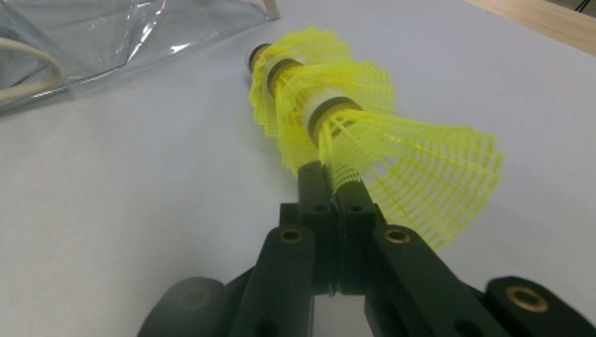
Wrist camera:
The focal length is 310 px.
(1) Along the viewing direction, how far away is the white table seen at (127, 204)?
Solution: 0.165 metres
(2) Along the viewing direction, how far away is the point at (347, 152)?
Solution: 0.100 metres
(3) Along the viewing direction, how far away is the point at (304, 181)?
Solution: 0.095 metres
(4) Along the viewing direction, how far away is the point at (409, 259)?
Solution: 0.063 metres
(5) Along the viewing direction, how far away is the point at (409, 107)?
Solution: 0.199 metres
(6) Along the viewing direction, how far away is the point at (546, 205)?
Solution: 0.153 metres
